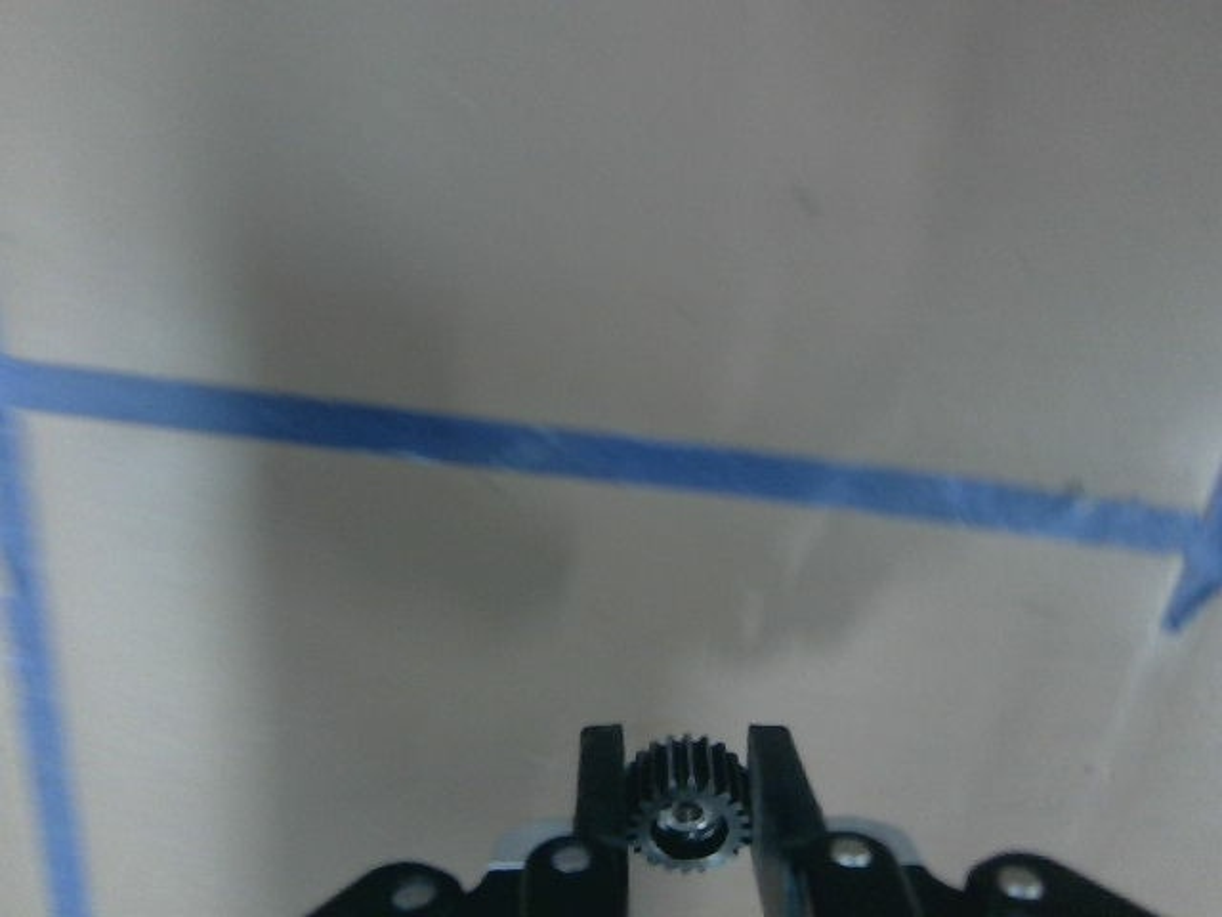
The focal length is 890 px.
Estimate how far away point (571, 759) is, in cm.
20.1
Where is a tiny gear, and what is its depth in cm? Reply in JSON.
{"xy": [690, 822], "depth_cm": 14.7}
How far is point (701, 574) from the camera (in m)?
0.183
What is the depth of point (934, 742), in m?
0.199
